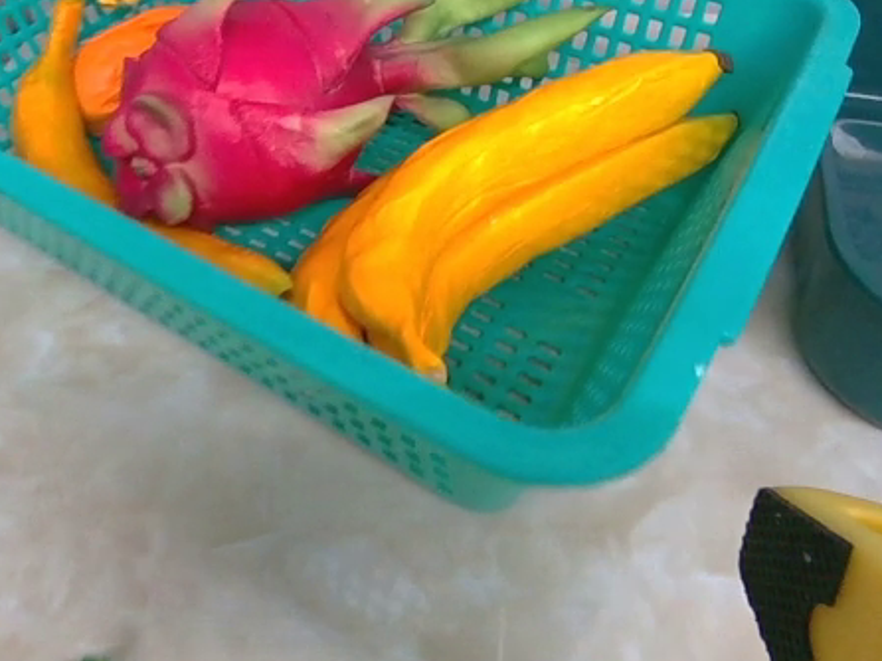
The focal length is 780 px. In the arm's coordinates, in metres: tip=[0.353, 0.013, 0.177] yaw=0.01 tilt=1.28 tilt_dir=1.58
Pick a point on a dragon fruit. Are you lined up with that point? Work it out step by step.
Dragon fruit: pixel (252, 103)
Where the gripper would land if it went straight down: below the picture
Gap right in the picture ≈ -0.044 m
Gap up in the picture ≈ 0.209 m
Picture right, in the arm's axes = (cos(yaw), sin(yaw)) = (cos(0.01), sin(0.01)) = (1.000, 0.010)
Picture up, in the arm's axes = (-sin(yaw), cos(yaw)) = (-0.010, 1.000)
Move = gap right × picture right + gap up × picture up = -0.044 × (1.000, 0.010) + 0.209 × (-0.010, 1.000) = (-0.046, 0.209) m
New position = tip + move = (0.353, 0.013) + (-0.046, 0.209) = (0.307, 0.222) m
Distance to move = √((-0.046)² + 0.209²) = 0.214 m
Lined up (within 0.02 m)? 0.214 ≥ 0.02, so no
